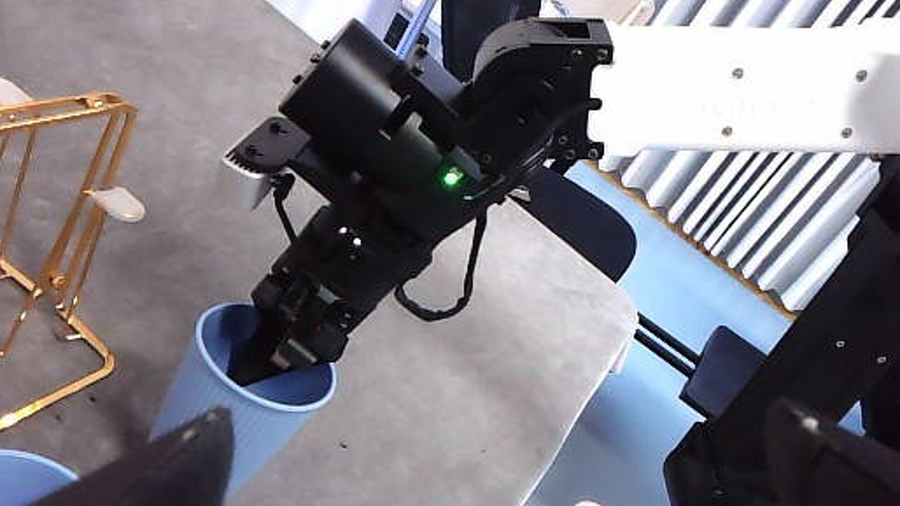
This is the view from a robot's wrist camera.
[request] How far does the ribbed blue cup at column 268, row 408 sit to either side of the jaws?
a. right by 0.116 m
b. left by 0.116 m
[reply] b. left by 0.116 m
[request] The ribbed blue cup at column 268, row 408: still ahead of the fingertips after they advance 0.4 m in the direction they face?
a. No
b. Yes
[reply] a. No
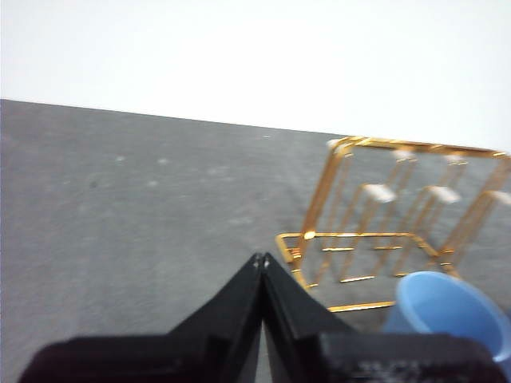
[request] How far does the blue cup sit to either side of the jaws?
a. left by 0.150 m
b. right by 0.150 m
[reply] b. right by 0.150 m
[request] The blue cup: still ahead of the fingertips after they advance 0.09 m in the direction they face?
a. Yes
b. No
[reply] a. Yes
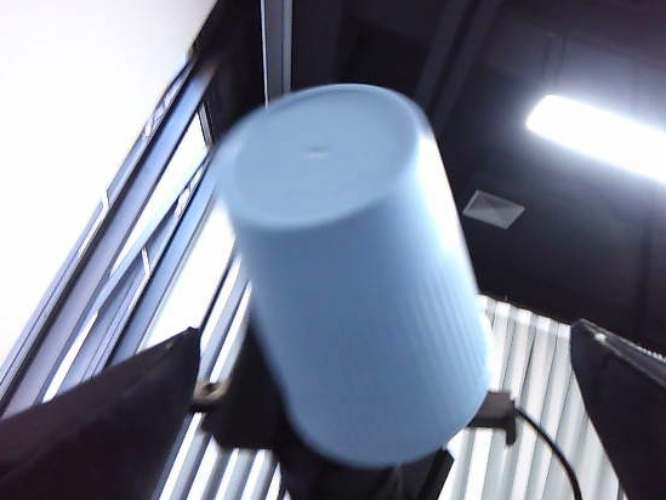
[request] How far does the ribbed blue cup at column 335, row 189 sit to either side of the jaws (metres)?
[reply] Left by 0.014 m
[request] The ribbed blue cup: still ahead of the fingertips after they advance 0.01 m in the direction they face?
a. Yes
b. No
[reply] a. Yes
